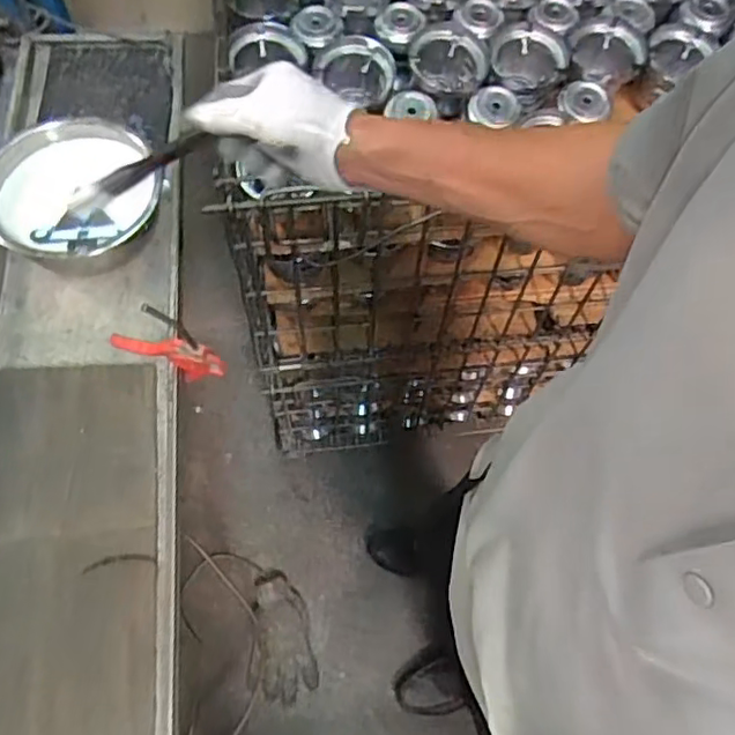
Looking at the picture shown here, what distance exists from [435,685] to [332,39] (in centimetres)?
105.2

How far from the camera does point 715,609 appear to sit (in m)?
0.222

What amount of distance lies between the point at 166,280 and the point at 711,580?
59.8cm

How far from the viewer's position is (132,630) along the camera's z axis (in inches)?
21.97

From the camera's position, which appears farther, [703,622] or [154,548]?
[154,548]

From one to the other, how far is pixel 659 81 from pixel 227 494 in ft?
3.525

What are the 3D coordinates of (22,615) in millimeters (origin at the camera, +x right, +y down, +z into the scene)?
(-281, 202, 553)

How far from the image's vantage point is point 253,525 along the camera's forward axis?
4.569 ft

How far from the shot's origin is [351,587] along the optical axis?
4.364 feet

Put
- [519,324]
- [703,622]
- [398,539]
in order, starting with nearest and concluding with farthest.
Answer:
1. [703,622]
2. [519,324]
3. [398,539]

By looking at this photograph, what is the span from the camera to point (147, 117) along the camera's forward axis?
79.3 centimetres

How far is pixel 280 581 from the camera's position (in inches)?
51.86

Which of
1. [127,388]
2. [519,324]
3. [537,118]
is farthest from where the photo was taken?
[519,324]

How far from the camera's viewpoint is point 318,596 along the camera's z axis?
4.334ft

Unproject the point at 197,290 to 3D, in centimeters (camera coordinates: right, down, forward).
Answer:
(-38.9, -17.5, 154.6)

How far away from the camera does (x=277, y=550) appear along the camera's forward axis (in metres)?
1.365

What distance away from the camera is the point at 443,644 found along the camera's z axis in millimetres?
1290

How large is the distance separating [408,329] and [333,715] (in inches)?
29.38

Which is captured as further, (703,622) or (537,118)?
(537,118)

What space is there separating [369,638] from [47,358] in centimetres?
88.8

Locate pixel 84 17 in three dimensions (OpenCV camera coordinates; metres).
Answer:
(-0.790, -0.978, 1.896)

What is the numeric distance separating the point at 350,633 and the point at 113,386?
85.1cm

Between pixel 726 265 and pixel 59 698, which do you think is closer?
pixel 726 265
